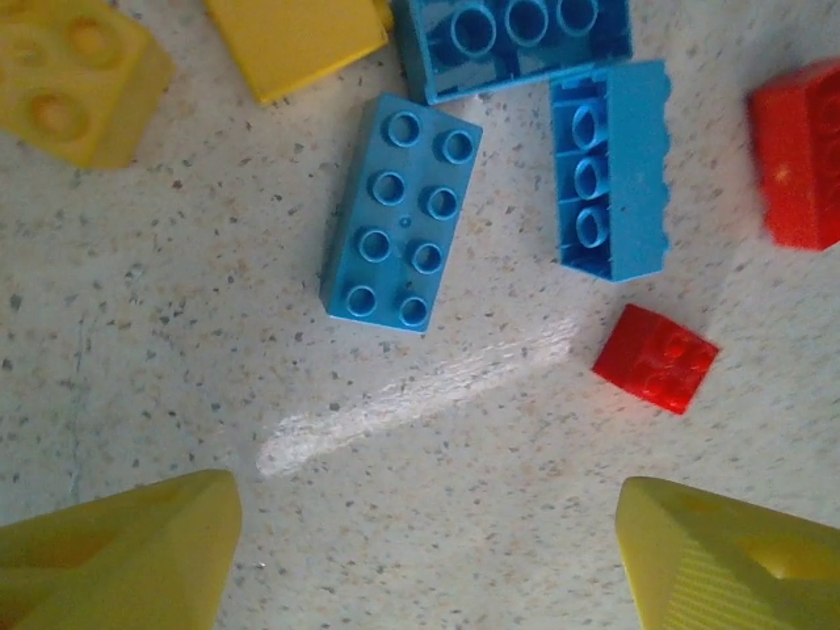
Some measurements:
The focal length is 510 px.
Would moving the blue brick @ <415, 151> leftward in the camera view bring it horizontally closer to the small red lego @ <651, 357>?
a. no
b. yes

a

If this photo were printed on thin paper and held up to a light, would the blue brick @ <415, 151> look to the left or right of the small red lego @ <651, 357> when seen from the back?
a. right
b. left

a

